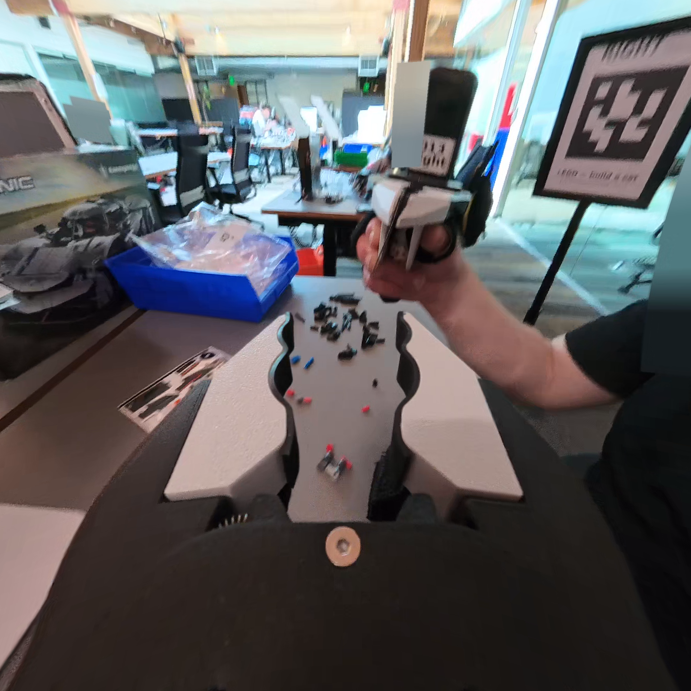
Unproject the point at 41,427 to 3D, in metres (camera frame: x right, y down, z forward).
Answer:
(-0.376, 0.101, 0.359)

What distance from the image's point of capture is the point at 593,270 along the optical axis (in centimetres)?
263.3

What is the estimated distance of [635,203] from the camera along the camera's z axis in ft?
2.098

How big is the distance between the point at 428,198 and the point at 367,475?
0.883 ft

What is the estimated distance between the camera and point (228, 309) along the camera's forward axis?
1.757ft

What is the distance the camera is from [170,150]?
4.950 metres

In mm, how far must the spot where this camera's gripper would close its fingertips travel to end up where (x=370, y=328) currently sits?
387

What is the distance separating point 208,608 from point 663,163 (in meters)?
0.947

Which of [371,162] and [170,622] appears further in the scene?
[371,162]

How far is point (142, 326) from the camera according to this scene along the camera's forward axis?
536 millimetres

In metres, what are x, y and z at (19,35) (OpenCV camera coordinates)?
(-4.874, -4.643, 4.336)

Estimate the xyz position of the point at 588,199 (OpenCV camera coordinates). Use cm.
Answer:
(58.5, -35.1, 69.7)

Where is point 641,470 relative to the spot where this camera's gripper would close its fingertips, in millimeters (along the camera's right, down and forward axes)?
(304, 144, 146)

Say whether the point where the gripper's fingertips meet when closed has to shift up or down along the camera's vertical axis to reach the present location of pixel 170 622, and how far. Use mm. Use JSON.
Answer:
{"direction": "down", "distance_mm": 55}

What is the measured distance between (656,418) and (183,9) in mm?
7441

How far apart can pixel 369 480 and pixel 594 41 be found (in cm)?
94.8

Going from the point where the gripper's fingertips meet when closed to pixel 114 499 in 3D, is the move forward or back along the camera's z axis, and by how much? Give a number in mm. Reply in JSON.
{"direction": "back", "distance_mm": 92}

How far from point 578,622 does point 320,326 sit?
51.1 centimetres

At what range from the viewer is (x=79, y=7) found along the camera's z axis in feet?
14.494

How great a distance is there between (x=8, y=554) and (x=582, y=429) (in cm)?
168.2

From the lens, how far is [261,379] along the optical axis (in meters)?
0.091

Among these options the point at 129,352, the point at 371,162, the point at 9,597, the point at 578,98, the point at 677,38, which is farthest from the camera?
the point at 371,162

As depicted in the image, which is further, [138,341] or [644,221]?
[644,221]

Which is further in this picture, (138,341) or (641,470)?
(138,341)

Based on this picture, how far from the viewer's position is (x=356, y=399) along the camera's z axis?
15.72 inches

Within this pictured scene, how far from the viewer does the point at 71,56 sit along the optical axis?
485.6 centimetres

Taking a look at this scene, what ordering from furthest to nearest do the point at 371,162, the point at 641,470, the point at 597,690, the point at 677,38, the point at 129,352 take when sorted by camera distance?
the point at 371,162, the point at 677,38, the point at 129,352, the point at 641,470, the point at 597,690
